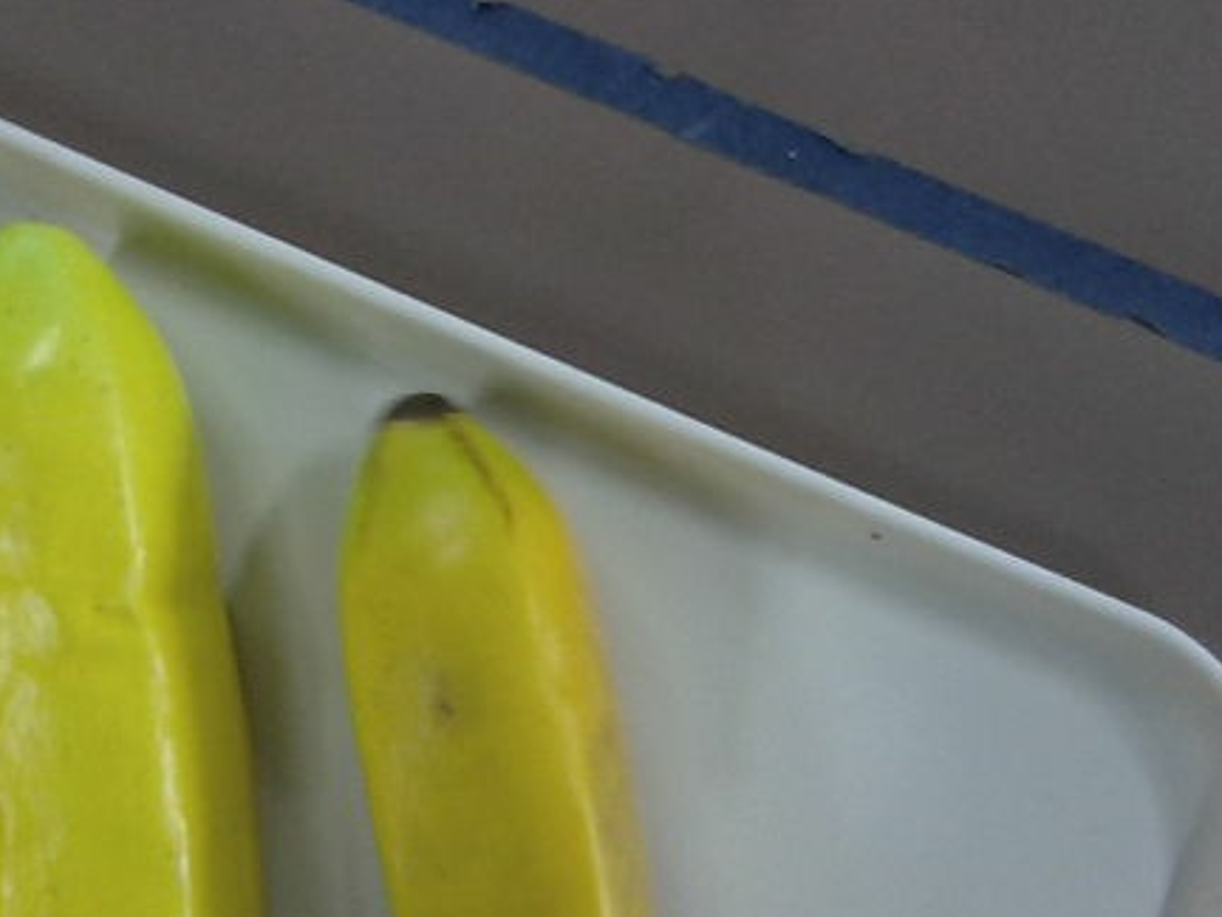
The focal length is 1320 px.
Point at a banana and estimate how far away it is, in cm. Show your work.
Pixel: (490, 740)
Edges: (364, 762), (614, 714)
Size in pixels = sqrt((614 - 364)^2 + (762 - 714)^2) = 255 px
True size: about 3.4 cm
Depth = focal length * true size / size in pixels = 1320 * 3.4 / 255 = 17.6 cm
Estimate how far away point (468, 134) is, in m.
0.21
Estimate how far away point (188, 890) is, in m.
0.17
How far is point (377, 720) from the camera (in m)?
0.17
